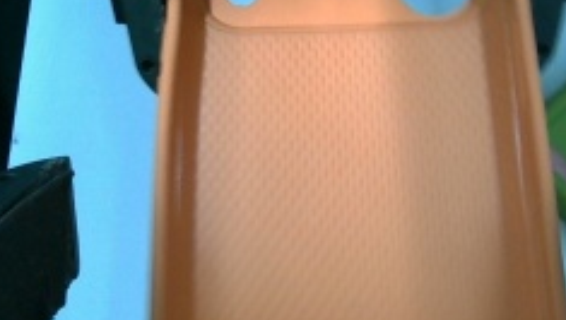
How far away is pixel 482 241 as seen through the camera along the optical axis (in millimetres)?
107

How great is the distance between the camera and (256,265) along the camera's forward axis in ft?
0.358

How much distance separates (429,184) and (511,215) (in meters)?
0.017

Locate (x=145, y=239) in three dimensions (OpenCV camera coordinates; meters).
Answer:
(-0.047, 0.027, 0.178)

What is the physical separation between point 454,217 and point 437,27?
0.139 ft

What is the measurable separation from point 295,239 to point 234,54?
0.043m

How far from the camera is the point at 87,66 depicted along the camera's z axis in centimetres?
19.5

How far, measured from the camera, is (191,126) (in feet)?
0.375

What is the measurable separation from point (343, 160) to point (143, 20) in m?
0.052

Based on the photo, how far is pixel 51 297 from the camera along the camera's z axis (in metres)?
0.075

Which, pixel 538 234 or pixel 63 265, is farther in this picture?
pixel 538 234

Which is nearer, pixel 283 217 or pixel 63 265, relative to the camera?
pixel 63 265

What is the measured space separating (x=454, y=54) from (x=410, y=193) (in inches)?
1.30

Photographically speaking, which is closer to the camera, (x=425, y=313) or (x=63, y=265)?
(x=63, y=265)

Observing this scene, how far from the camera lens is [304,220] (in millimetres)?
110

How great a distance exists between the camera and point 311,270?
0.108 meters

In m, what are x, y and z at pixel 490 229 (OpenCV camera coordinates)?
(0.042, 0.014, 0.107)

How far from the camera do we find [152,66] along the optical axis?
0.387 ft

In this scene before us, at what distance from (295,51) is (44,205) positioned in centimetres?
6.5

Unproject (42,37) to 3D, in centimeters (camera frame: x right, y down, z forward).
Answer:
(-9.3, -4.8, 19.9)

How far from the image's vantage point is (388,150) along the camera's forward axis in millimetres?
111
